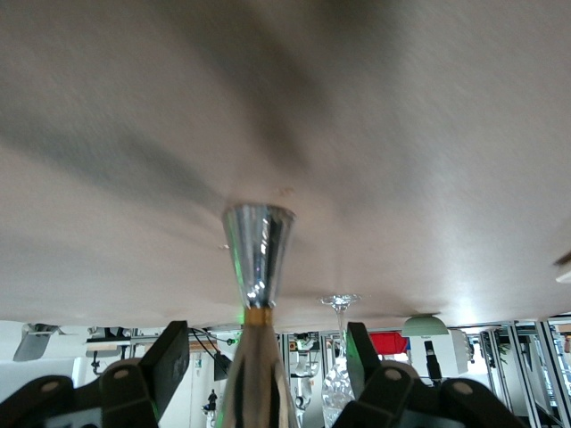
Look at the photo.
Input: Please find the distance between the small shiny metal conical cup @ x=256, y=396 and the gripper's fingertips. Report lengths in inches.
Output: 1.0 inches, roughly.
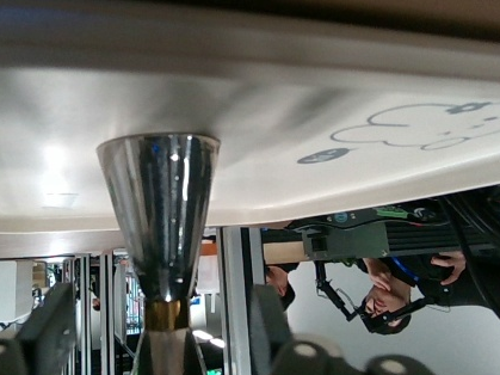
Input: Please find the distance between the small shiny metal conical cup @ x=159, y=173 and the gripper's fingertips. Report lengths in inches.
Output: 2.4 inches, roughly.
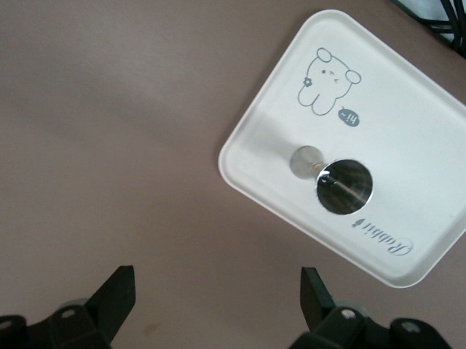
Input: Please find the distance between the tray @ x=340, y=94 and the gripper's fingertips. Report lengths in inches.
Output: 10.1 inches, roughly.
